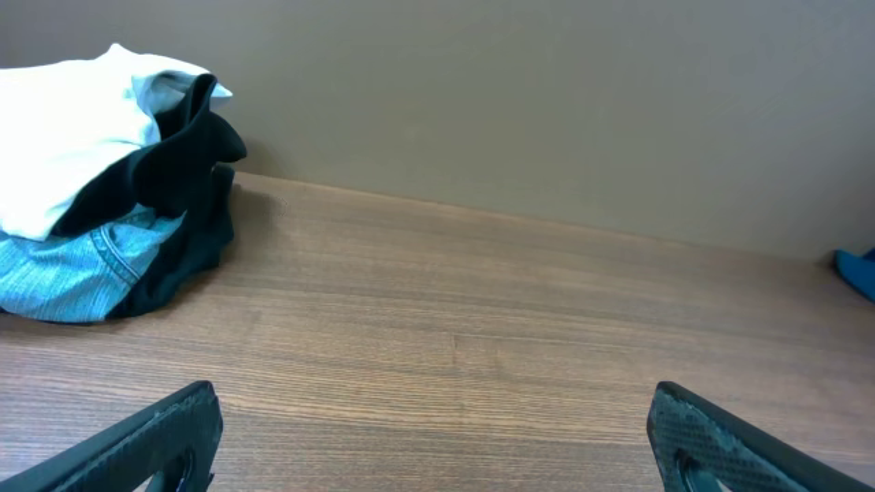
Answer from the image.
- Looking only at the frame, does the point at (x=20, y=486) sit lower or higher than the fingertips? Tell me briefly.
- In the frame, the point at (x=20, y=486) appears lower than the fingertips.
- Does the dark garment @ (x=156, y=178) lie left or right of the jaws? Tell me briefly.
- Pretty sure it's left.
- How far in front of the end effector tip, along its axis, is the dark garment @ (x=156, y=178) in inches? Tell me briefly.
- About 10.8 inches.
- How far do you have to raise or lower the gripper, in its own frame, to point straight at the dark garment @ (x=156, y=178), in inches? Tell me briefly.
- Move the gripper 1.4 inches down.
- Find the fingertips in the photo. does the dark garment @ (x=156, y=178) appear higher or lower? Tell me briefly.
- In the photo, the dark garment @ (x=156, y=178) appears higher than the fingertips.
